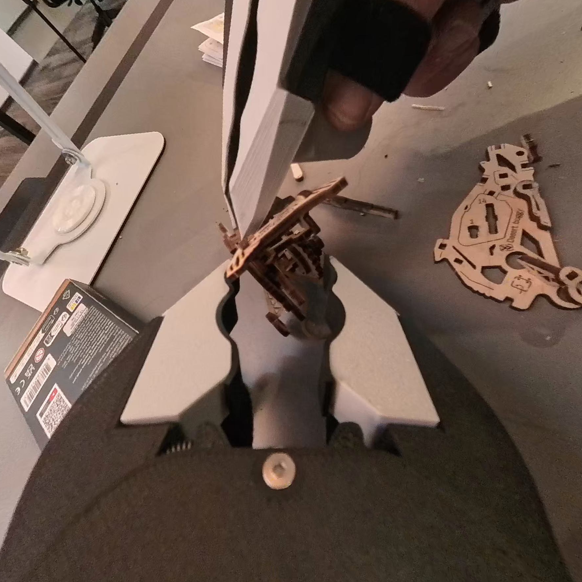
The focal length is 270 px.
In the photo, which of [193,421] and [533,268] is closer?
[193,421]

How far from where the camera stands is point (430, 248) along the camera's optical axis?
0.152m

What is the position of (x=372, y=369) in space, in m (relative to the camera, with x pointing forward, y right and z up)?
(0.074, 0.022, -0.022)

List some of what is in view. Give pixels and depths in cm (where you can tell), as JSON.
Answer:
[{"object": "loose dark strip", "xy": [362, 206], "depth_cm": 16.9}, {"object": "clear stand", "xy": [78, 203]}, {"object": "partly built wooden model", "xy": [283, 244], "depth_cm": 12.3}]

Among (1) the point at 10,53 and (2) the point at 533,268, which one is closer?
(2) the point at 533,268

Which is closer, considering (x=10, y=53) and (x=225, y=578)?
(x=225, y=578)

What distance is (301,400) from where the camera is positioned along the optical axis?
0.148 meters

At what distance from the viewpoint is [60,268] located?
0.880 feet

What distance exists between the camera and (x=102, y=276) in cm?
24.5

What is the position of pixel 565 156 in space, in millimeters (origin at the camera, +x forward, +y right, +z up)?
(144, 143, 70)

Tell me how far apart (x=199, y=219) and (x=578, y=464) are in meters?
0.257

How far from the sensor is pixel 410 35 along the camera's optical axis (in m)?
0.083

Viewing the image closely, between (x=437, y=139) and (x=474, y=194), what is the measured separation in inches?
1.99

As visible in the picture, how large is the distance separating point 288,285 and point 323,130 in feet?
0.226

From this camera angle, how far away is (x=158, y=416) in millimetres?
61

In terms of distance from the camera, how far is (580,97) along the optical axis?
0.151 metres

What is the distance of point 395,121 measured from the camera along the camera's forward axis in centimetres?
19.0

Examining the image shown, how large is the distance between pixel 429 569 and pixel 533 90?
23.7 cm
